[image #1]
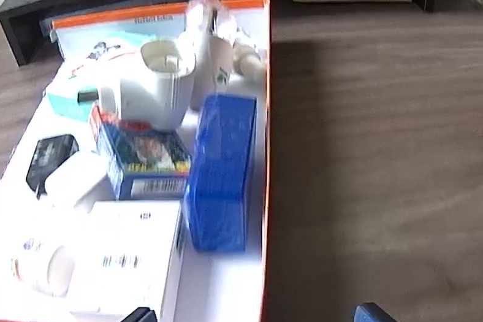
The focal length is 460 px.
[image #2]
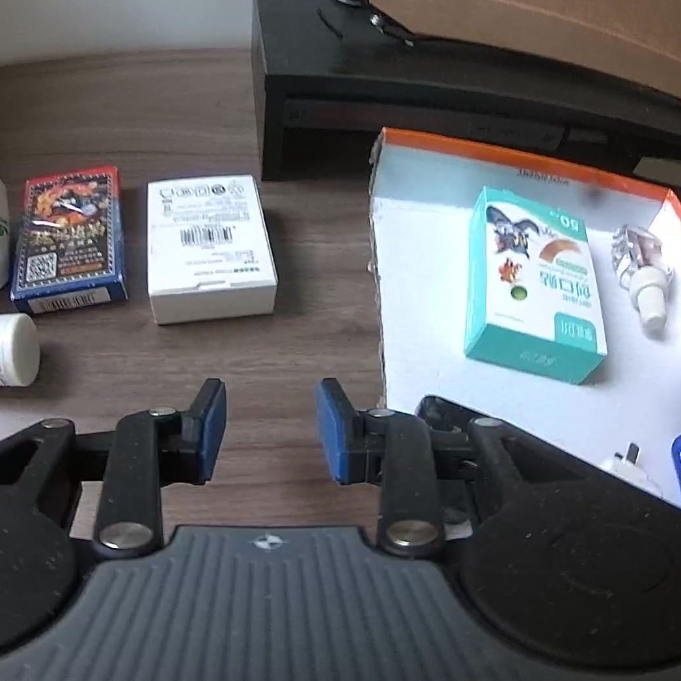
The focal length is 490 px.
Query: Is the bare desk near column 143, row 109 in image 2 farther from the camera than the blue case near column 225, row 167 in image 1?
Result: Yep
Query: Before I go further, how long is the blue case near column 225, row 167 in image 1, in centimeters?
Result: 10
